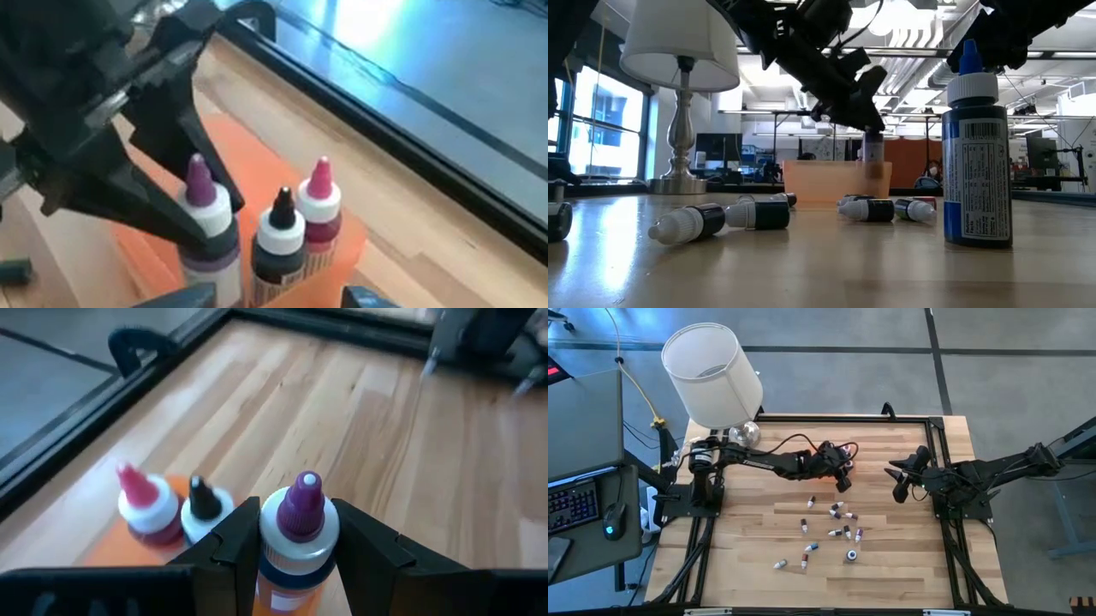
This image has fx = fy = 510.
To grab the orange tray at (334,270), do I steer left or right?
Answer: Right
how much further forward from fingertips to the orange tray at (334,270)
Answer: About 200 millimeters
